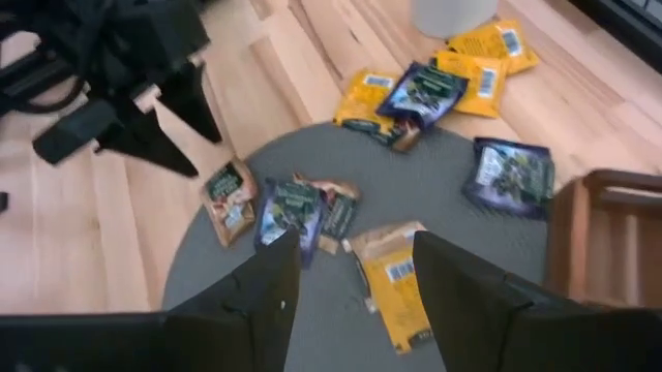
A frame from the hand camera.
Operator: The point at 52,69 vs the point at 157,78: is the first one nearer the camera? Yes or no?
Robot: no
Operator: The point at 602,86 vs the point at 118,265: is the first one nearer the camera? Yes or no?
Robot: yes
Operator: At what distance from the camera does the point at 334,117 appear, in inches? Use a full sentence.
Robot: From the viewpoint of this photo, the point at 334,117 is 14.1 inches away.
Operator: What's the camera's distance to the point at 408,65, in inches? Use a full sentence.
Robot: Looking through the camera, the point at 408,65 is about 14.3 inches away.
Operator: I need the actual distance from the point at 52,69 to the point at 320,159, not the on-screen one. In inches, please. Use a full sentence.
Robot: The point at 52,69 and the point at 320,159 sit about 18.2 inches from each other.
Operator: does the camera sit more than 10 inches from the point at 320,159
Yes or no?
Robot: yes
